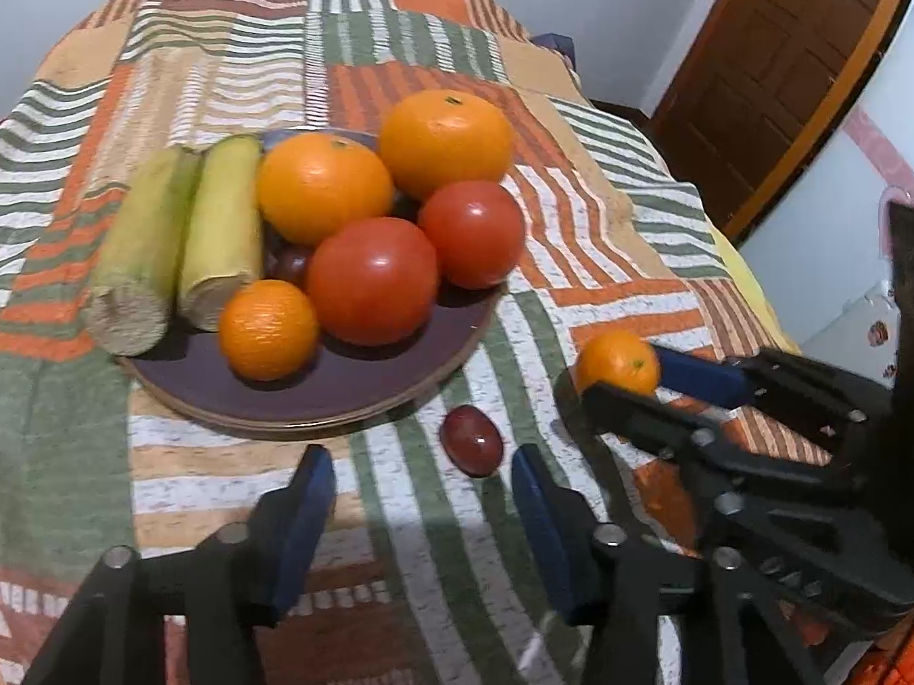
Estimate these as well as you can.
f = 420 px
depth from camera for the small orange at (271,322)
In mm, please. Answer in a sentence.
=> From the viewpoint of this photo, the small orange at (271,322) is 132 mm away.
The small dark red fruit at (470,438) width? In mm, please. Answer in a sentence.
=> A grasp on the small dark red fruit at (470,438) requires a jaw opening of about 27 mm.
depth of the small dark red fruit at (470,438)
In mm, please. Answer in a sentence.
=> Along the camera's viewing axis, the small dark red fruit at (470,438) is 145 mm out.
